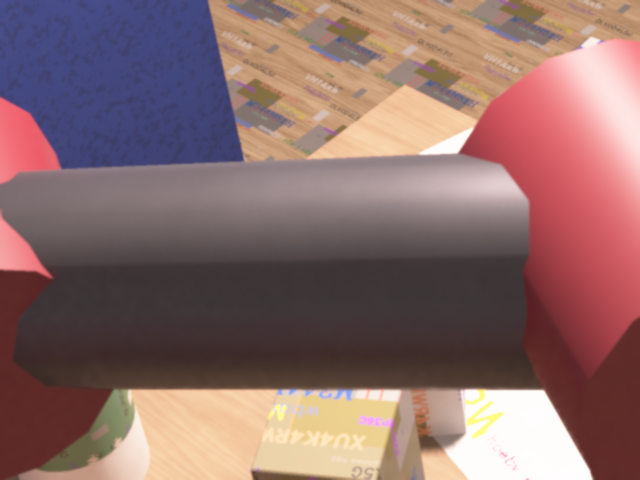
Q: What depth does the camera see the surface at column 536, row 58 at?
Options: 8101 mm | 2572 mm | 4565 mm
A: 2572 mm
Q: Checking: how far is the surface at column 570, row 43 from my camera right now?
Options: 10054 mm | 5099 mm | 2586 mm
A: 2586 mm
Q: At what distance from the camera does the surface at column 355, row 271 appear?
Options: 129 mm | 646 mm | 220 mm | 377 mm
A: 646 mm
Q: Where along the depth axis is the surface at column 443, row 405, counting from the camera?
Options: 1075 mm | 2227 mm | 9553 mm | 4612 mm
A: 1075 mm
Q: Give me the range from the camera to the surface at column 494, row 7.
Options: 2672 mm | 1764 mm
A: 2672 mm
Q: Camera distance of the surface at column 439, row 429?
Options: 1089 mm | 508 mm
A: 1089 mm
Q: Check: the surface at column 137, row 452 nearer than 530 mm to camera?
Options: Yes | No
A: No
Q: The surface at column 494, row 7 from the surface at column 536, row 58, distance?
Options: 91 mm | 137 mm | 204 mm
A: 137 mm
